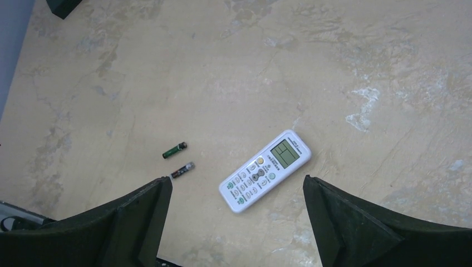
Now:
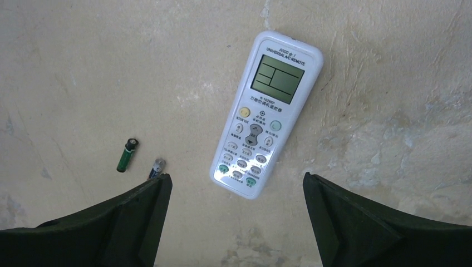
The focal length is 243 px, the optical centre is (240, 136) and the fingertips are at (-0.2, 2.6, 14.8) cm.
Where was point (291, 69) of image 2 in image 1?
[294, 153]
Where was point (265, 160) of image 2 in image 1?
[256, 192]
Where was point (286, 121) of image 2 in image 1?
[278, 176]
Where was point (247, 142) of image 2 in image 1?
[252, 177]
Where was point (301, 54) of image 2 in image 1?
[302, 148]
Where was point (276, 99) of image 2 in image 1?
[279, 163]
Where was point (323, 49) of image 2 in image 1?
[313, 153]
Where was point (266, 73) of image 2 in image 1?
[281, 148]
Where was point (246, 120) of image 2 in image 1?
[259, 165]
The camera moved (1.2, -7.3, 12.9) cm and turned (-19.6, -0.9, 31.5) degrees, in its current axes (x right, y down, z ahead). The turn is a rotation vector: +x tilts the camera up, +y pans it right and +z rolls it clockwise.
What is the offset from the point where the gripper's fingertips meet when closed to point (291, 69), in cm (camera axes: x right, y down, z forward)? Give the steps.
Same point in image 1: (294, 153)
Lens distortion: small
Without the rotation = (294, 153) rotated by (19.6, 0.9, -31.5) degrees = (279, 38)
Parallax in y = 38 - 69 = -31 px
Pixels from centre = 38 - 136 = -98 px
Depth = (focal length * move down - pixels from centre * move ahead) / parallax = (243 * (-7.3) - (-98) * 12.9) / (-31) = (-1773.9 - (-1264.2)) / (-31) = -509.7 / (-31) = 16.4 cm
Right of the camera = (x - centre x) * depth / focal length = (291 - 240) * 16.4 / 243 = 3.4 cm
Down from the camera = (y - centre y) * depth / focal length = (69 - 136) * 16.4 / 243 = -4.5 cm
From the fingertips = (right, down, depth) - fingertips = (3.4, -4.5, 16.4) - (-0.2, 2.6, 14.8) = (3.6, -7.1, 1.6) cm
Would the fingertips close on that exact spot? no
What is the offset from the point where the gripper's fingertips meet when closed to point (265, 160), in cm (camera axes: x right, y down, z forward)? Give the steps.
Same point in image 1: (256, 192)
Lens distortion: small
Without the rotation = (256, 192) rotated by (19.6, 0.9, -31.5) degrees = (264, 94)
Parallax in y = 94 - 160 = -66 px
Pixels from centre = 94 - 136 = -42 px
Depth = (focal length * move down - pixels from centre * move ahead) / parallax = (243 * (-7.3) - (-42) * 12.9) / (-66) = (-1773.9 - (-541.8)) / (-66) = -1232.1 / (-66) = 18.7 cm
Right of the camera = (x - centre x) * depth / focal length = (265 - 240) * 18.7 / 243 = 1.9 cm
Down from the camera = (y - centre y) * depth / focal length = (160 - 136) * 18.7 / 243 = 1.8 cm
From the fingertips = (right, down, depth) - fingertips = (1.9, 1.8, 18.7) - (-0.2, 2.6, 14.8) = (2.1, -0.8, 3.9) cm
Would the fingertips close on that exact spot? no
